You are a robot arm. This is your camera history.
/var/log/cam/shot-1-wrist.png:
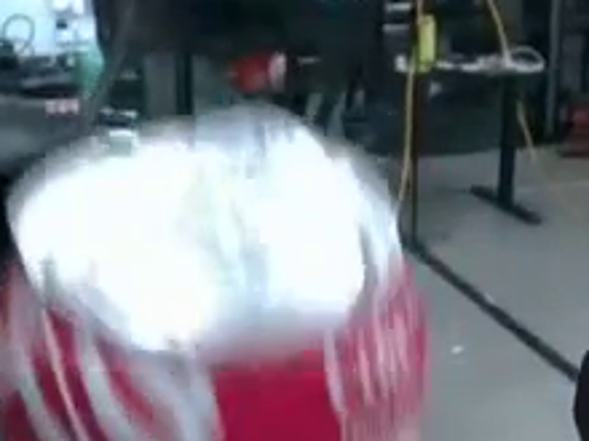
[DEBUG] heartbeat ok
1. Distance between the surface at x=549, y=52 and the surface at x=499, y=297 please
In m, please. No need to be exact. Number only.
1.7
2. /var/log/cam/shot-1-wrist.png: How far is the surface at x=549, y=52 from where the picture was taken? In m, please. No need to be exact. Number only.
4.6
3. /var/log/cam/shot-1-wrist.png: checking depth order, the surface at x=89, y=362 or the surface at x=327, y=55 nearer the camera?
surface at x=89, y=362
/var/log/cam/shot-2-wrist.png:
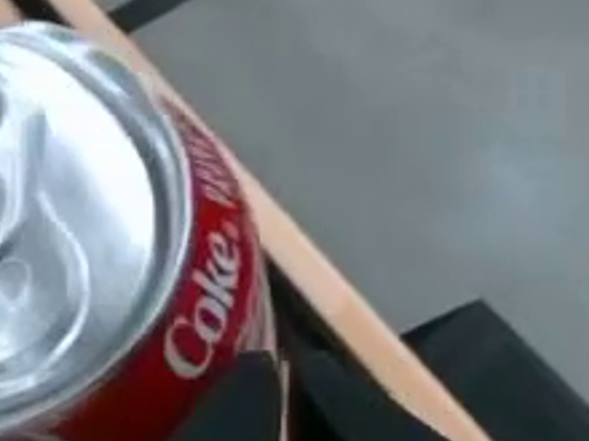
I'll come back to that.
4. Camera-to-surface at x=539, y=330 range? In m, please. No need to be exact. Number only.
1.3
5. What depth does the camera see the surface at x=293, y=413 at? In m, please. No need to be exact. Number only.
0.1
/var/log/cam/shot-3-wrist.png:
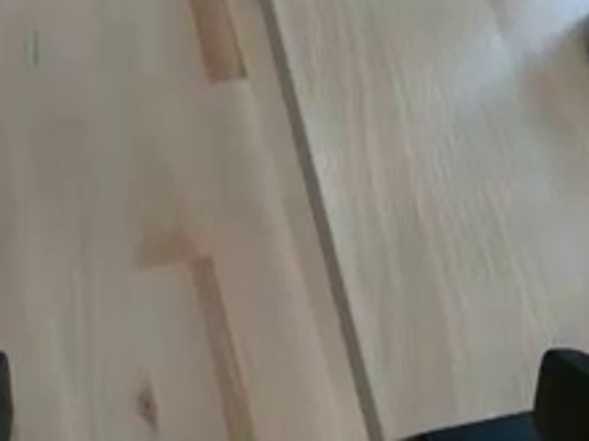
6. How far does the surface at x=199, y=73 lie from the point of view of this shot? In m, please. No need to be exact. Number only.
0.5
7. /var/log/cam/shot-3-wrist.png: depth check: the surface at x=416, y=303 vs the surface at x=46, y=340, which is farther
surface at x=46, y=340
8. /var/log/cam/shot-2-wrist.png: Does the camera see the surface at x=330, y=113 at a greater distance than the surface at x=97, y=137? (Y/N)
Y
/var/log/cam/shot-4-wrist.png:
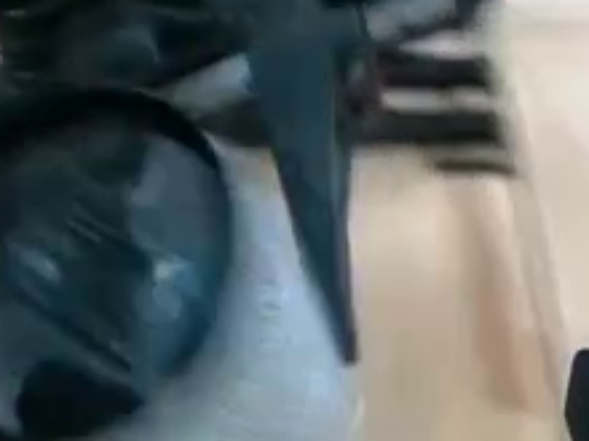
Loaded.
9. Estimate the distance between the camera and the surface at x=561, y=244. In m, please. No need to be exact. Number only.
0.4
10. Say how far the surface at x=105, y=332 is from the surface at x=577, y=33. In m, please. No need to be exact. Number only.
0.4
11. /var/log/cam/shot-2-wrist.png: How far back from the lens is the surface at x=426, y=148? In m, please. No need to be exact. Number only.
1.4
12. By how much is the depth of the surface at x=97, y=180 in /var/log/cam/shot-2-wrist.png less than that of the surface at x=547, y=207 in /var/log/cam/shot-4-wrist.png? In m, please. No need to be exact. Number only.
0.3
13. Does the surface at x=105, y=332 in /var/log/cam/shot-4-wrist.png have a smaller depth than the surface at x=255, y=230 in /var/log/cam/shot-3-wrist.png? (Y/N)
Y
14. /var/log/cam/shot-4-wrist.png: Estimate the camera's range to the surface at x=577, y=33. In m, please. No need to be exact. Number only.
0.5
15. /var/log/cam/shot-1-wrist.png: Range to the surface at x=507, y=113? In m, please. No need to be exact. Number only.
4.6
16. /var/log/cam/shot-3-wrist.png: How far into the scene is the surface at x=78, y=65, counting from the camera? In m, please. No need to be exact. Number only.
0.5
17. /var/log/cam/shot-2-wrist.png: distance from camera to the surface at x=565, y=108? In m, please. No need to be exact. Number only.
1.5
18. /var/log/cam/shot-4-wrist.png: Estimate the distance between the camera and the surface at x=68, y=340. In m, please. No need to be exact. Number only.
0.1
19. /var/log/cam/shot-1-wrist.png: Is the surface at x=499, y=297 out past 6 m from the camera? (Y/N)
N
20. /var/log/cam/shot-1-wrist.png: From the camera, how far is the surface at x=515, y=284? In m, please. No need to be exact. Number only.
3.6
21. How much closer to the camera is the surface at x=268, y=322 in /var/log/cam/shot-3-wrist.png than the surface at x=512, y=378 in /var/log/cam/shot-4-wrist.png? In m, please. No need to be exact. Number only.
0.1
